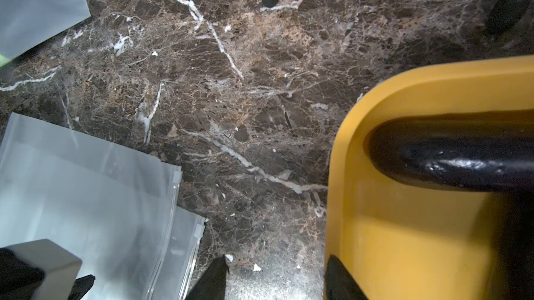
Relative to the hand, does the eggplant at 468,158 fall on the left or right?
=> Right
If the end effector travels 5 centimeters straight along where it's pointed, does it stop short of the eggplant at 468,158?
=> No
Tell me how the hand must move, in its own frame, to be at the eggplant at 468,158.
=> 11.1 centimeters right; 3.5 centimeters up; 3.9 centimeters forward
